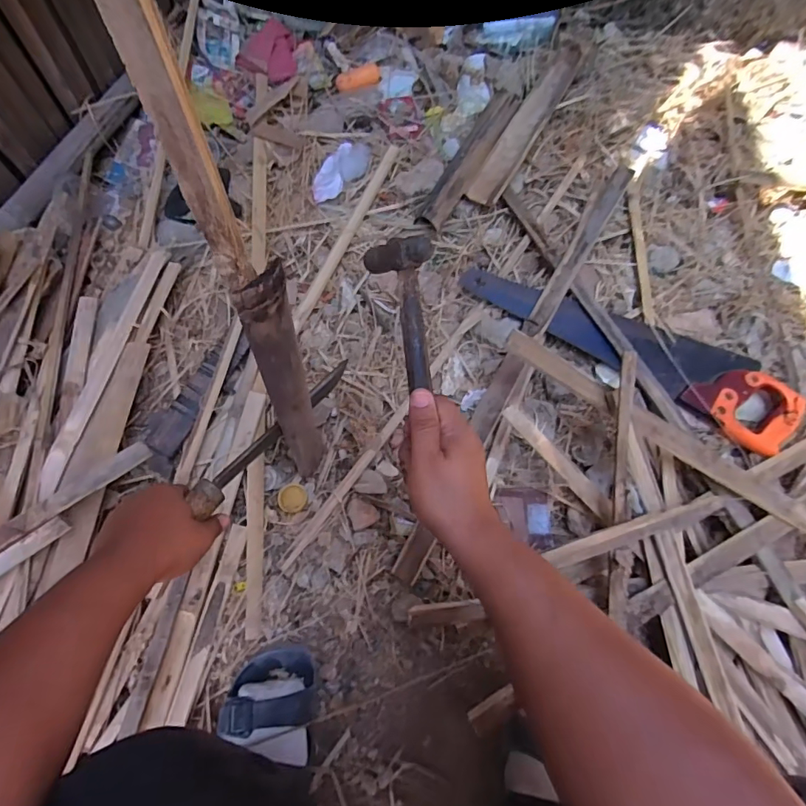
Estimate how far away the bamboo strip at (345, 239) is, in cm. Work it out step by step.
Edges: (396, 145), (295, 327)
Actual size ≈ 33.4 cm
Size in the image = √((396 − 295)² + (327 − 145)²) = 208 px
Focal length ≈ 480 px
Depth = focal length × actual size / size in the image = 480 × 33.4 / 208 = 77.1 cm
